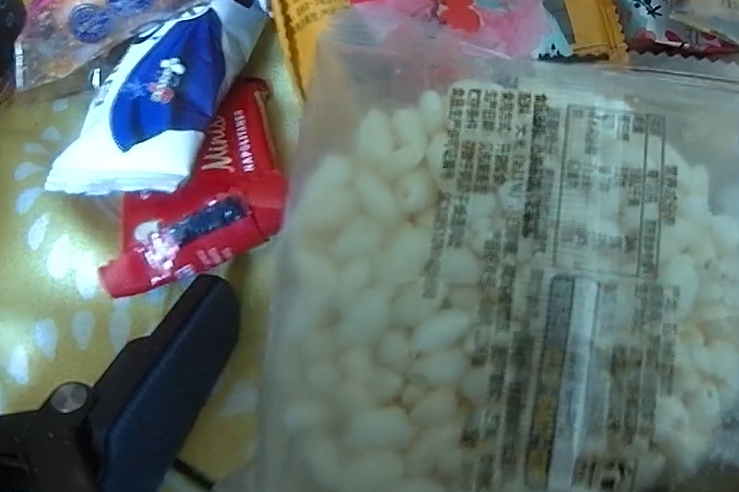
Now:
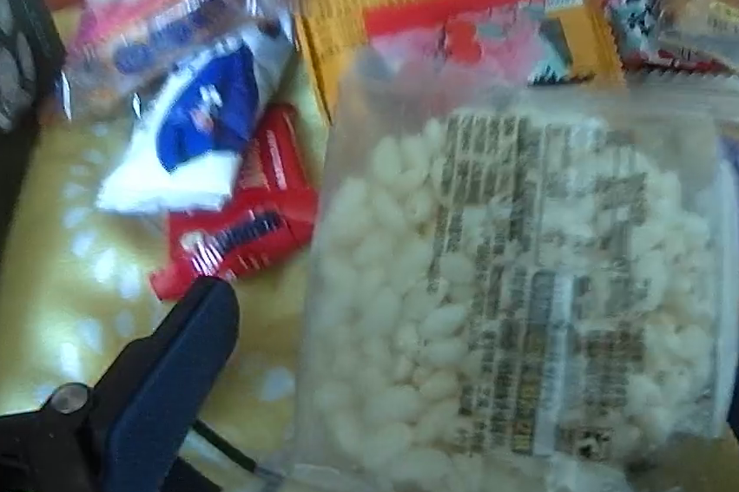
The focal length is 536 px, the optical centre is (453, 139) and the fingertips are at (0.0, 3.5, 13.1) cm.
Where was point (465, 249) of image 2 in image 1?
[469, 244]
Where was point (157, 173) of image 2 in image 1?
[110, 151]
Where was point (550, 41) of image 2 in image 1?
[552, 15]
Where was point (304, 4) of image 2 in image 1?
out of view
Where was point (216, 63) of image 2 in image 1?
[180, 31]
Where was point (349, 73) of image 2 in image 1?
[328, 39]
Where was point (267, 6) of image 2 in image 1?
out of view
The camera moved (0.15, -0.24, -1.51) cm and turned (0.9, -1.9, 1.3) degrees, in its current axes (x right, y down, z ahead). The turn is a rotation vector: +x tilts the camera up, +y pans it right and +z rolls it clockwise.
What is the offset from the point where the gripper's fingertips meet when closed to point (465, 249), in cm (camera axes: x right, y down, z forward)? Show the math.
In image 1: (469, 244)
Lens distortion: too large to triangulate
Depth by eye ≈ 8.9 cm
Right of the camera = (x − centre x) × depth ÷ focal length = (465 − 453) × 8.9 ÷ 536 = 0.2 cm
Down from the camera = (y − centre y) × depth ÷ focal length = (249 − 139) × 8.9 ÷ 536 = 1.8 cm
From the fingertips = (right, down, depth) − fingertips = (0.2, 1.8, 8.9) − (0.0, 3.5, 13.1) = (0.2, -1.7, -4.2) cm
Between the fingers? no
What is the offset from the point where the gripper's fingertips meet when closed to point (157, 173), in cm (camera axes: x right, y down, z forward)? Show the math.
In image 1: (110, 151)
Lens distortion: too large to triangulate
Depth by eye ≈ 11.9 cm
Right of the camera ≈ -7.4 cm
Down from the camera ≈ 0.8 cm
From the fingertips = (right, down, depth) − fingertips = (-7.4, 0.8, 11.9) − (0.0, 3.5, 13.1) = (-7.4, -2.7, -1.2) cm
Between the fingers? no
